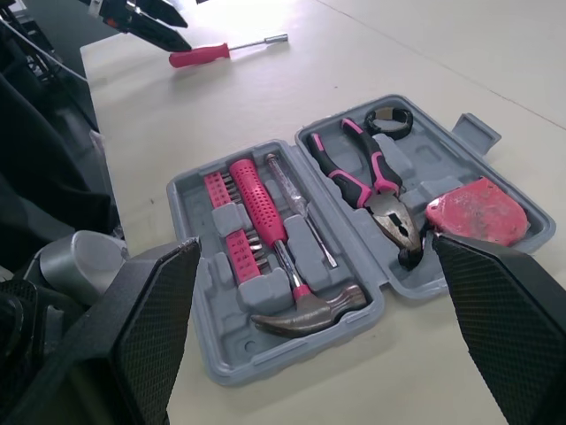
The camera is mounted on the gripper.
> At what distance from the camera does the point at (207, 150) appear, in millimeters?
approximately 379 mm
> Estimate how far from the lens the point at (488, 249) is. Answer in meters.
approximately 0.079 m
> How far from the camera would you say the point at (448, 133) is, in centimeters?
approximately 30.4 cm
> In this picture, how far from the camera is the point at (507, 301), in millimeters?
approximately 70 mm
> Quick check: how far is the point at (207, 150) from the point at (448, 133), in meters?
approximately 0.239 m
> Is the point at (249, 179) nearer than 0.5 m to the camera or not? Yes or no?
yes
